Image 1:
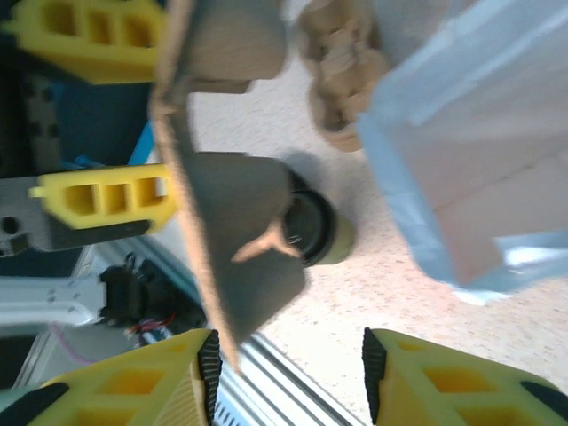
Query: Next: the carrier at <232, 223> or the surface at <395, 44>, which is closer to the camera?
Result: The carrier at <232, 223>.
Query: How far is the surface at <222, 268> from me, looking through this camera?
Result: Around 11.7 centimeters.
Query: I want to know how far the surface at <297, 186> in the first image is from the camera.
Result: Around 47.3 centimeters.
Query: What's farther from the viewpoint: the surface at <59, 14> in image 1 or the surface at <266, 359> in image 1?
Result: The surface at <266, 359> in image 1.
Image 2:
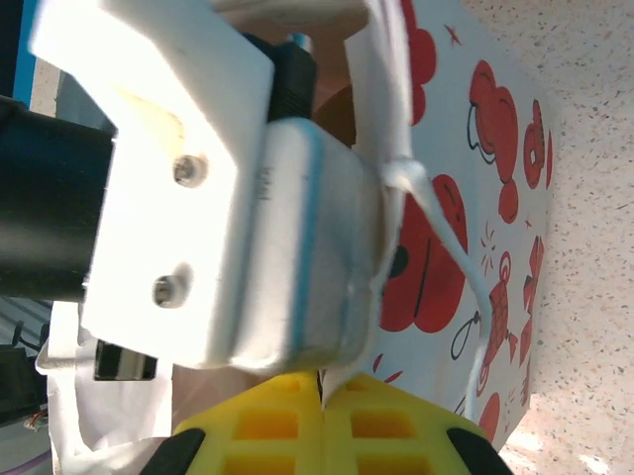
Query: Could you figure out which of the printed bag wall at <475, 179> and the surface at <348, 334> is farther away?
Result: The printed bag wall at <475, 179>.
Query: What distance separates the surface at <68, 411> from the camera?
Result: Around 15.9 centimeters.
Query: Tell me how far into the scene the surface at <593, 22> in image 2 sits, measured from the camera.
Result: Around 27.6 centimeters.
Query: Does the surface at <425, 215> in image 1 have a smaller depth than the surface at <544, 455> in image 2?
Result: Yes.
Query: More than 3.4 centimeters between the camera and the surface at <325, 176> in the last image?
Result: Yes.
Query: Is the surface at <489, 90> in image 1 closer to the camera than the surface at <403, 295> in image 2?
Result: No.
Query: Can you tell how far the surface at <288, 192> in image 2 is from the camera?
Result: Around 5.5 centimeters.
